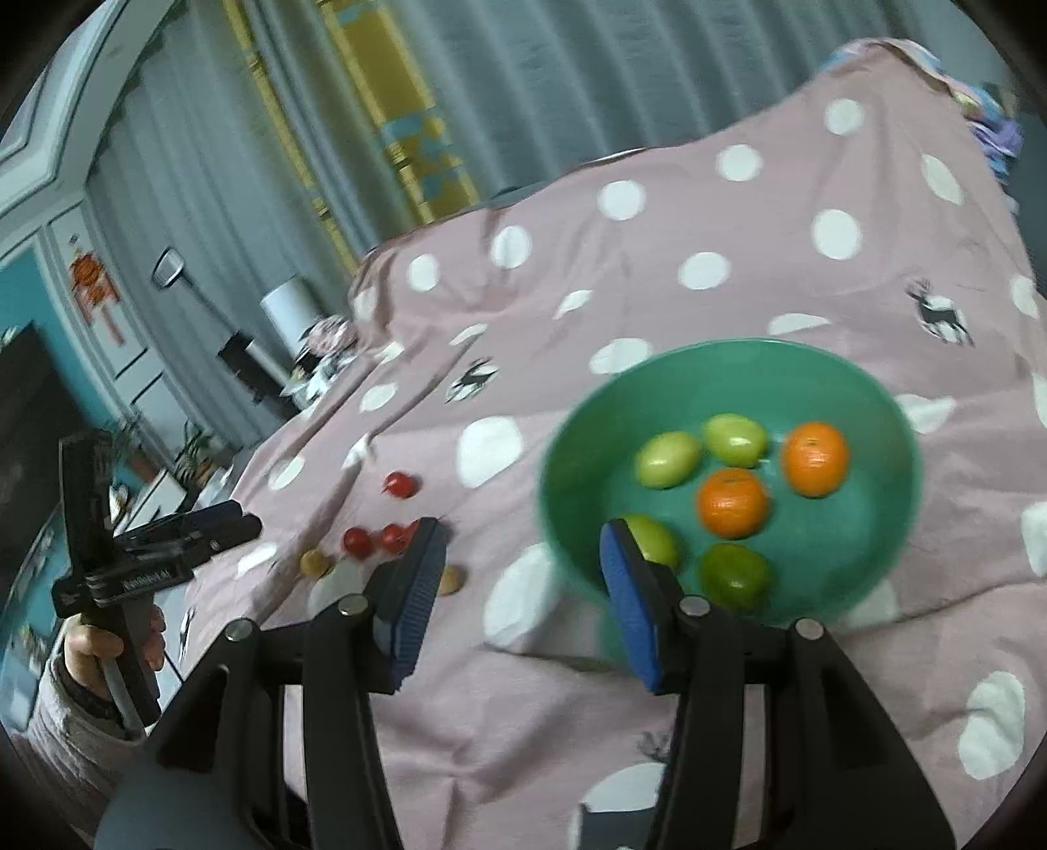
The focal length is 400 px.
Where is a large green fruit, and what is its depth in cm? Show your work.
Pixel: (671, 456)
Opposite edges: (664, 433), (671, 486)
Size in the image = sqrt((671 - 664)^2 + (486 - 433)^2) = 53 px
Physical size ≈ 3.6 cm
Distance = focal length * physical size / size in the image = 400 * 3.6 / 53 = 27.2 cm
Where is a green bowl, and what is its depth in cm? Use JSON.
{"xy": [830, 547], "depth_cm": 17.4}
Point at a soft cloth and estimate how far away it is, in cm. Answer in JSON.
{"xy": [492, 311], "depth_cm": 68.7}
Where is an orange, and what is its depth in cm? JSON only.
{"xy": [732, 503], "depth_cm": 20.0}
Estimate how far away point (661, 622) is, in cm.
7.0
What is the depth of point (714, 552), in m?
0.185
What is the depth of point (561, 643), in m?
0.190
